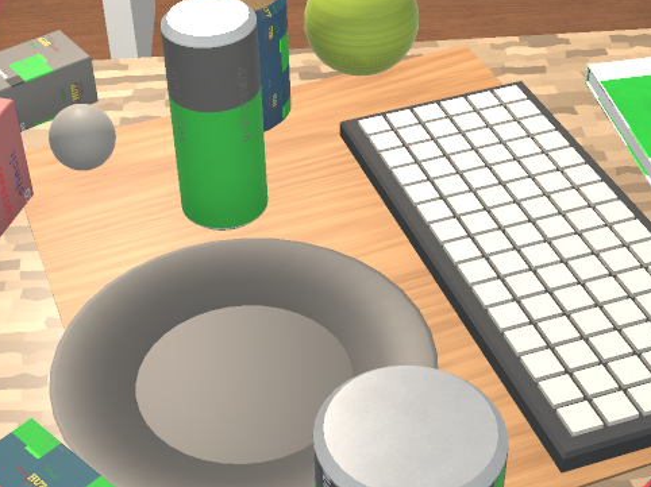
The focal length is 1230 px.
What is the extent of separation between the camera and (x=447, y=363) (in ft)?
2.135

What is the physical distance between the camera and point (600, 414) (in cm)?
60.3

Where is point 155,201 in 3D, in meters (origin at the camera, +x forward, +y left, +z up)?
(0.762, 0.106, 0.026)

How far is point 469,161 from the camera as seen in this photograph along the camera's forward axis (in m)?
0.759

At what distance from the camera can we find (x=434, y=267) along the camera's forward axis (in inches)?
27.33

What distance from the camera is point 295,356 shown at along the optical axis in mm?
650

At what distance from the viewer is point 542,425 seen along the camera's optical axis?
601mm

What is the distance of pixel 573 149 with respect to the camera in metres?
0.766

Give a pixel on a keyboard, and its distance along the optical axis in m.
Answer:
[562,278], 0.675 m

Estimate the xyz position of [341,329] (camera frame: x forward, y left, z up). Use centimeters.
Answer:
(66.3, -0.8, -4.6)

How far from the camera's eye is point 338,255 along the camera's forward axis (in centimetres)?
69.2

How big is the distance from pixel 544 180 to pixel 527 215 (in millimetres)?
33
